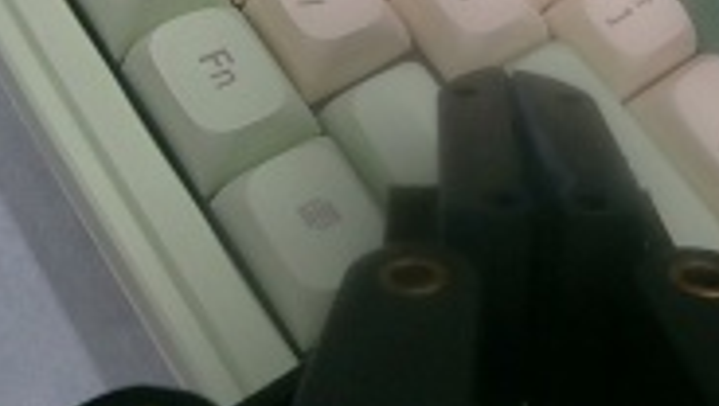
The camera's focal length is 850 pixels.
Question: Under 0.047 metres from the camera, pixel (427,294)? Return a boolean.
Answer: False

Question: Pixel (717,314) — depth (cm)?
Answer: Roughly 6.5 centimetres.

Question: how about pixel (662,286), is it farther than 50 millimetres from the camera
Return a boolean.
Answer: True

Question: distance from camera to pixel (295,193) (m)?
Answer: About 0.104 metres.

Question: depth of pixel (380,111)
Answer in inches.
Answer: About 4.3 inches.

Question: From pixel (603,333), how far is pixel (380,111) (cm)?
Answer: Around 4.5 centimetres.

